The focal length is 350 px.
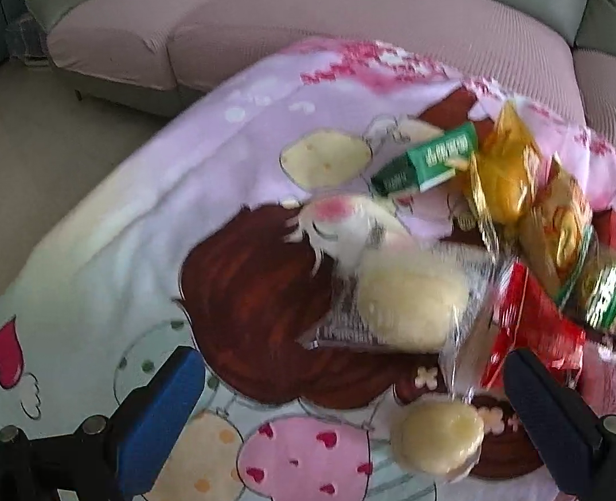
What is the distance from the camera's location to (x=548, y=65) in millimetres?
431

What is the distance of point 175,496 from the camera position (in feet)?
0.439

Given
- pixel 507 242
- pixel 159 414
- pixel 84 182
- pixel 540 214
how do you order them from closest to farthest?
pixel 159 414, pixel 540 214, pixel 507 242, pixel 84 182

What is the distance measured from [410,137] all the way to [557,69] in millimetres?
448

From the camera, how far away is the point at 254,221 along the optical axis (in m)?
0.221

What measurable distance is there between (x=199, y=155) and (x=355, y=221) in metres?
0.134

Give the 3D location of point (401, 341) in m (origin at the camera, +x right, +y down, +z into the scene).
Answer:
(0.043, 0.043, 0.156)

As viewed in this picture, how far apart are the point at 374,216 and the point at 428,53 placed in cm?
32.9

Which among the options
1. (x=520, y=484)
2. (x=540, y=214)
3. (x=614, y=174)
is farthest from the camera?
(x=614, y=174)

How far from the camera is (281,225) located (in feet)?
0.718

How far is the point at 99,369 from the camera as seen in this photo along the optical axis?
0.548ft

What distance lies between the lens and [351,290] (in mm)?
168

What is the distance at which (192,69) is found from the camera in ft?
1.979

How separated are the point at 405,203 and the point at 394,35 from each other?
0.353 meters

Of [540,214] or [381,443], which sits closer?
[381,443]

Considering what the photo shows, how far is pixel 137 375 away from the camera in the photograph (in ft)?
0.542

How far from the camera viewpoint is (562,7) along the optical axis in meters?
0.557

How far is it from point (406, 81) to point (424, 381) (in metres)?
0.290

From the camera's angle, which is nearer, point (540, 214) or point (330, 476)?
point (330, 476)

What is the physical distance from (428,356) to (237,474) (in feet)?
0.387

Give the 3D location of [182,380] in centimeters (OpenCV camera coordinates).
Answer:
(-3.8, 3.8, 9.4)

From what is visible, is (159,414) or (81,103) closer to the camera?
(159,414)

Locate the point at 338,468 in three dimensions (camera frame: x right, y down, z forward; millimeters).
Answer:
(12, 105, 146)
